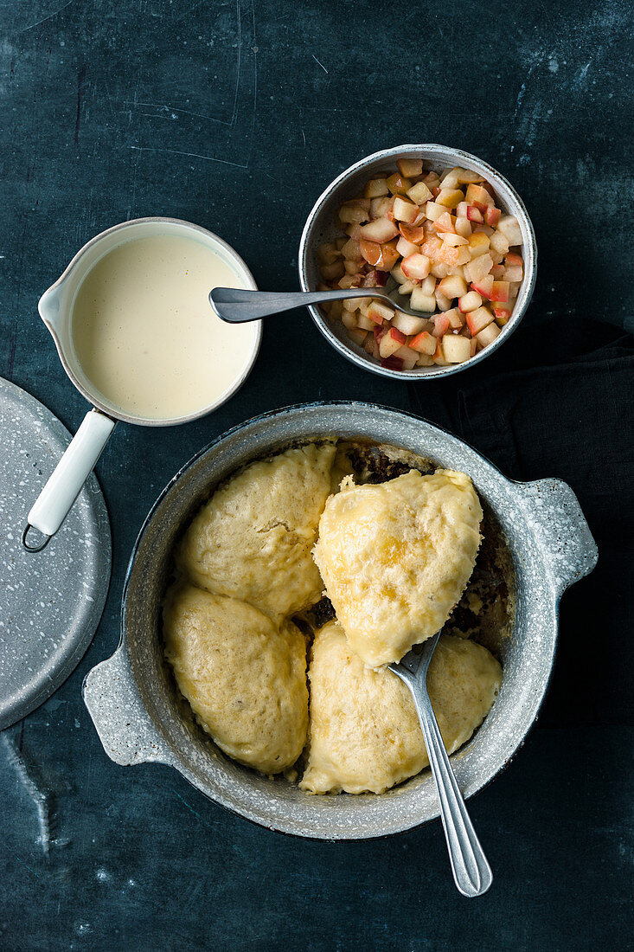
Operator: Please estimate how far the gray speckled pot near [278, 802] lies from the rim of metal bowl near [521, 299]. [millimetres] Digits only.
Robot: 324
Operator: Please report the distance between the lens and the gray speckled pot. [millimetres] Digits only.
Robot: 582
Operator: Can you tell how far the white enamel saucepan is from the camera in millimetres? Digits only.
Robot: 601
